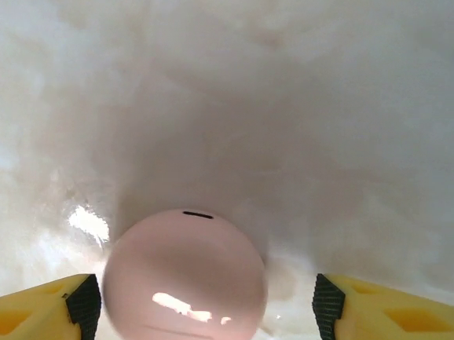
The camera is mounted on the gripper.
### what in-plane offset gets the end effector aligned with the round pale pink charging case at x=185, y=287 in the wrist cam view
Round it.
1 cm to the left, 1 cm up.

